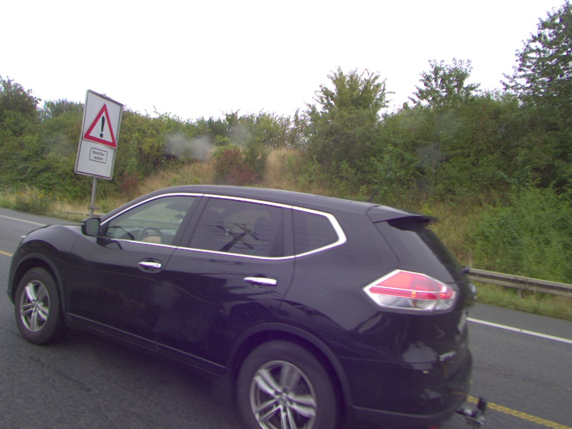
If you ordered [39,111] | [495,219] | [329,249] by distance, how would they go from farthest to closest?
[39,111] > [495,219] > [329,249]

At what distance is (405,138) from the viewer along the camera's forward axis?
1999 cm

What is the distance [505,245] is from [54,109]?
1467 inches

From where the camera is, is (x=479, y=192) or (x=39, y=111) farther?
(x=39, y=111)

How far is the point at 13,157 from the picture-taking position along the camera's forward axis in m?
31.6

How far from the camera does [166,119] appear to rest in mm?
31520

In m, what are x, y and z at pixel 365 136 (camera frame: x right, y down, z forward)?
(4.44, -4.21, 23.59)

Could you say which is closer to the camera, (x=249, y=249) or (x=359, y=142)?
(x=249, y=249)

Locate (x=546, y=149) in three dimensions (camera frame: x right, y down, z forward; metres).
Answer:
(10.31, -2.46, 16.90)

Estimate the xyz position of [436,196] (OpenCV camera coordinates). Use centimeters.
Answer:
(668, -77, 1884)

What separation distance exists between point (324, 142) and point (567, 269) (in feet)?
39.7

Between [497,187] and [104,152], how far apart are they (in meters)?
16.4

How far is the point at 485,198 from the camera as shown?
59.1ft

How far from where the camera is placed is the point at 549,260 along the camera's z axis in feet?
39.0

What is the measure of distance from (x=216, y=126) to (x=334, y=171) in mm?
13714

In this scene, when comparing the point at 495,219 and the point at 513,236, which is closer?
the point at 513,236

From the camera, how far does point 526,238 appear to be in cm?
1256

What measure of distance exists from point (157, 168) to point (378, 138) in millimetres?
15348

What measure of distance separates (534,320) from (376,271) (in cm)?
829

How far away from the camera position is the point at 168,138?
28.9m

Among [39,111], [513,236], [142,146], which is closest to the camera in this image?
[513,236]

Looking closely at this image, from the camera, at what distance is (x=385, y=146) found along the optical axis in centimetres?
2108

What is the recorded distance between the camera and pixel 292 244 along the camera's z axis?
13.5 feet
